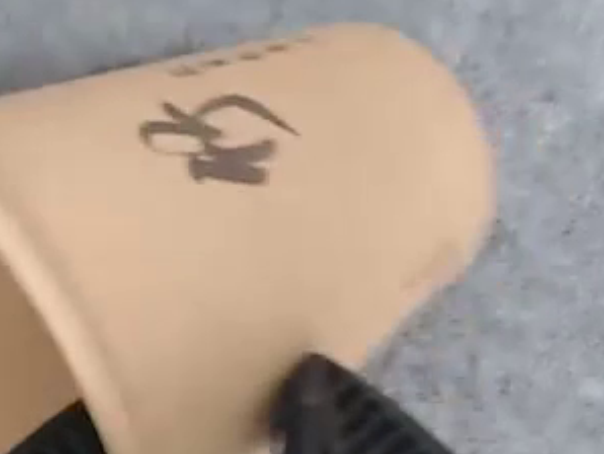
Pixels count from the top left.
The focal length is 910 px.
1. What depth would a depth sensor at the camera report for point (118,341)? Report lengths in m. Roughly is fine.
From the viewpoint of this photo, point (118,341) is 0.10 m away.
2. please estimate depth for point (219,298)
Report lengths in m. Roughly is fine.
The distance between the lens and point (219,298) is 0.11 m.
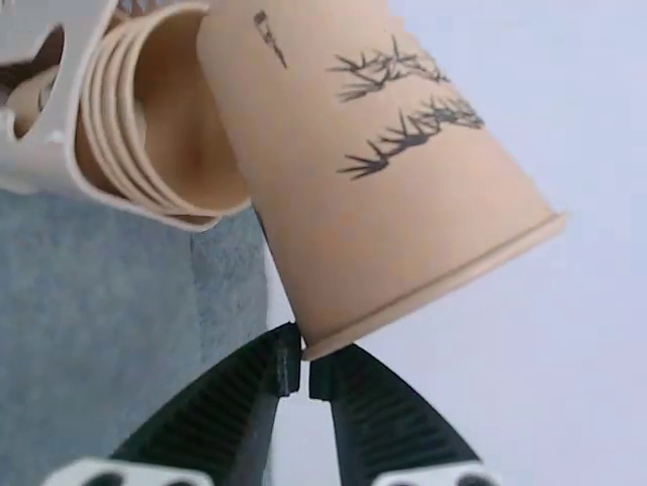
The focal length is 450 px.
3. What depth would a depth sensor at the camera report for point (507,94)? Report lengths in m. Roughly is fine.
From the viewpoint of this photo, point (507,94) is 0.32 m away.
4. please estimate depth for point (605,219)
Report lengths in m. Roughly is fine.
The distance between the lens and point (605,219) is 0.32 m.
